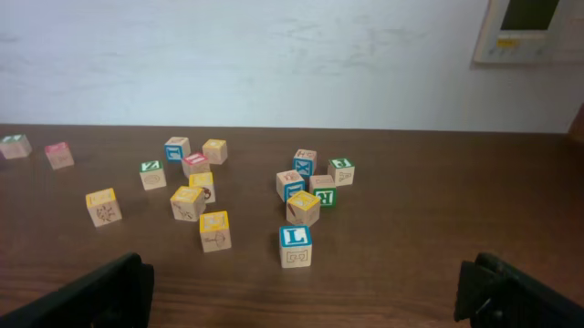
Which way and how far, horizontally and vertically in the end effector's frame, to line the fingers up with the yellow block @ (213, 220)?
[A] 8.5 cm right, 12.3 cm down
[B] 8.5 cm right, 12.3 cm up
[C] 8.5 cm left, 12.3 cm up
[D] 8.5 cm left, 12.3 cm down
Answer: D
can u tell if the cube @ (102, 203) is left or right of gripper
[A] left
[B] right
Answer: A
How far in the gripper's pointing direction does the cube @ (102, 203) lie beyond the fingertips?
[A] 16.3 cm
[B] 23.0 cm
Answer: B
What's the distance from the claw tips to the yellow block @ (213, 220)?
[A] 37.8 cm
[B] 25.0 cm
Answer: B
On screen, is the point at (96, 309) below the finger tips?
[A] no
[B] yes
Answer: B
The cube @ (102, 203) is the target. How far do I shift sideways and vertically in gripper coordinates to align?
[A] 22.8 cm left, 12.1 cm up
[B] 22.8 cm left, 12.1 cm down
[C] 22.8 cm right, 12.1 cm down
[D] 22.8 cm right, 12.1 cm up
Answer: B
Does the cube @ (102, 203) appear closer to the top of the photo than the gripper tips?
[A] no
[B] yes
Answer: B
